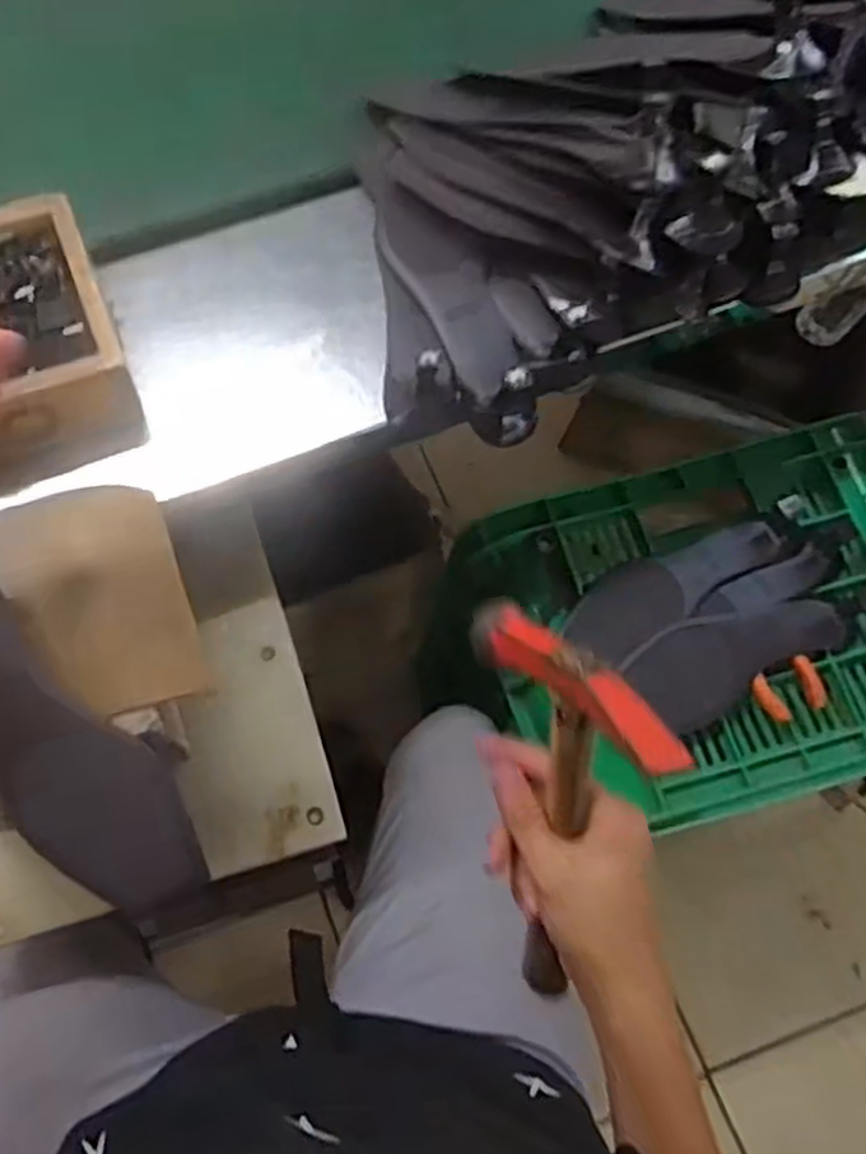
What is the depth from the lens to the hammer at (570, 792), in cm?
46.6
